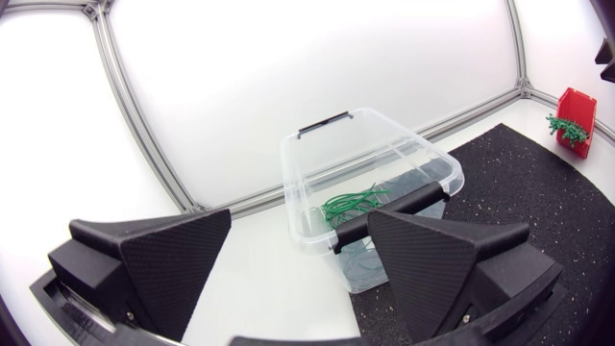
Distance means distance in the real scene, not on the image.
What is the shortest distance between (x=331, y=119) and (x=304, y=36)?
0.212 m

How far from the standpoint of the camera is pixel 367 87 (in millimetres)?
510

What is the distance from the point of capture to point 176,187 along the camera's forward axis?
533 millimetres

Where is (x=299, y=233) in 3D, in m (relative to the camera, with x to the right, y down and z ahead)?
(0.001, 0.070, 0.191)

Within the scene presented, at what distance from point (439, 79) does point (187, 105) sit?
2.281ft

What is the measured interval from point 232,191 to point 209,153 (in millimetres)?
129

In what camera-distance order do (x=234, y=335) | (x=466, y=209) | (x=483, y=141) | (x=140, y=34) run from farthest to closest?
1. (x=483, y=141)
2. (x=140, y=34)
3. (x=466, y=209)
4. (x=234, y=335)

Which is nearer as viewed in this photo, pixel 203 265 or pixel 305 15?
pixel 203 265

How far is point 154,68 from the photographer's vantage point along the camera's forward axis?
43.2cm

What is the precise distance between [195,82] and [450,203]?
0.614 m

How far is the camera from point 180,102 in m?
0.478

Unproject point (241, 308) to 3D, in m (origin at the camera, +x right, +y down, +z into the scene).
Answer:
(-0.103, 0.275, 0.314)

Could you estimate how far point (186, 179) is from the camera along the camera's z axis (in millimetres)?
566

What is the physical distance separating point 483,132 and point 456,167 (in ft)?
1.633

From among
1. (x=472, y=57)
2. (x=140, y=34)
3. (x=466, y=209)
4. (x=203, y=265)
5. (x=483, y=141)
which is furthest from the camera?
(x=472, y=57)

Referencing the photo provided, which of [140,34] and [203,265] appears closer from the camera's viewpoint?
[203,265]

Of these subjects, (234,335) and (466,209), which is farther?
(466,209)

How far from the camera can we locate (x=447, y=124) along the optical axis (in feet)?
1.734

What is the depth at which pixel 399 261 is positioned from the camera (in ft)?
0.207

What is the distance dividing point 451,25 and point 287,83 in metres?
0.528

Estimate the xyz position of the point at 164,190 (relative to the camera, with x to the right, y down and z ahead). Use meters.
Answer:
(-0.373, 0.095, 0.522)

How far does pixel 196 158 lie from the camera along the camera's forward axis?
1.782 feet

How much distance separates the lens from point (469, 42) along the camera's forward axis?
0.461 metres
